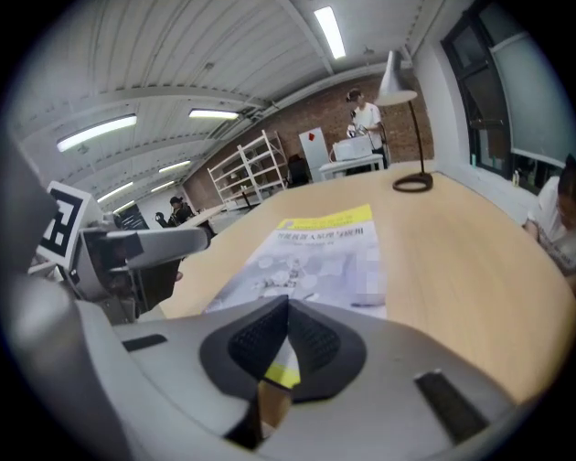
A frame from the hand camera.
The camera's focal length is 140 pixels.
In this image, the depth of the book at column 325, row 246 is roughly 19 cm.
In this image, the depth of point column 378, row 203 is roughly 36 cm.
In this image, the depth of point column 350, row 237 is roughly 18 cm.
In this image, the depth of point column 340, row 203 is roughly 45 cm.
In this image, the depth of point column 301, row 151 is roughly 351 cm.
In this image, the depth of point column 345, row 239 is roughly 18 cm.
